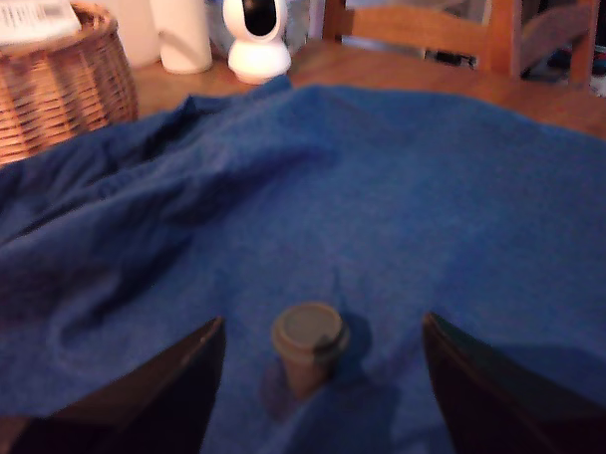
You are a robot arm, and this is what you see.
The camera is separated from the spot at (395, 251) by 30.1 cm.
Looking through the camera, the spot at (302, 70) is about 63.1 cm away.
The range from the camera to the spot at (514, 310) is 26.2 cm.
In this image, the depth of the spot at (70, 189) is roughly 35.3 cm.
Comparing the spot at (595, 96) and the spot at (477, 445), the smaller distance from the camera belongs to the spot at (477, 445).
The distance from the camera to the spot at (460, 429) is 10.1 cm.
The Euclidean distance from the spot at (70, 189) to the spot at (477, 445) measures 34.7 cm.
